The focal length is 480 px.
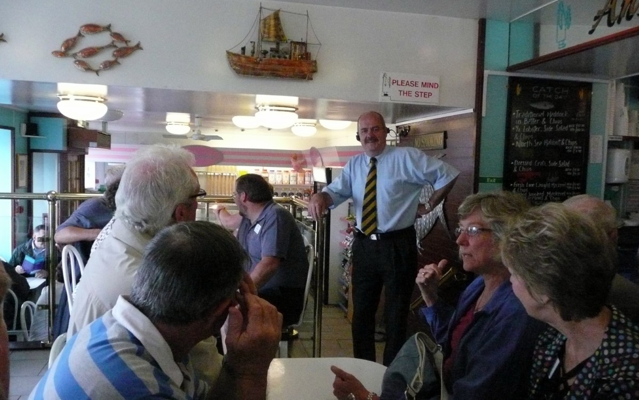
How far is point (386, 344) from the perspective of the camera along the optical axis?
115 inches

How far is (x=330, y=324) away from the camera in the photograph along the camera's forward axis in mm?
5156

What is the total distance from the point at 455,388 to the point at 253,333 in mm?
633

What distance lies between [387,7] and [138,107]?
2.30m

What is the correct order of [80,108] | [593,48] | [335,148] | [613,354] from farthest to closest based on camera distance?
[335,148] > [80,108] > [593,48] > [613,354]

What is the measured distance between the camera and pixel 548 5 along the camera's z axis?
303cm

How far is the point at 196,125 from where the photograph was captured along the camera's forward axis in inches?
297

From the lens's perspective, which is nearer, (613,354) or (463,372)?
(613,354)

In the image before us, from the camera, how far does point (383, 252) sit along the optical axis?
9.41 ft

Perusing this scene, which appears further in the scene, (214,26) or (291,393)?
(214,26)

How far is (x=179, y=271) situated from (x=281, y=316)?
33 centimetres

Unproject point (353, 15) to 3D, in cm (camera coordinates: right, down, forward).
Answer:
(22, -120, 313)

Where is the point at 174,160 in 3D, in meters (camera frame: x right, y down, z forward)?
(-0.52, -0.14, 1.71)

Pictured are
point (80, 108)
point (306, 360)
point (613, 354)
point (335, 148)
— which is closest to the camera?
point (613, 354)

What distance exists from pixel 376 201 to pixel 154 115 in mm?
4388

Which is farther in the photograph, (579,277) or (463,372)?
(463,372)

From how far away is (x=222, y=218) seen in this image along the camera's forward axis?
4000 millimetres

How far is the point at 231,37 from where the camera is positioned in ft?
9.82

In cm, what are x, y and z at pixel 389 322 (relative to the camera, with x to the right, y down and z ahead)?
(42, 74, 291)

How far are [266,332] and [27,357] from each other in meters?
3.64

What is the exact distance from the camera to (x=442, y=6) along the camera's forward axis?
3.03 metres

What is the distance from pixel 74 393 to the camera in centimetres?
89

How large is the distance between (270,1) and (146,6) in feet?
2.44
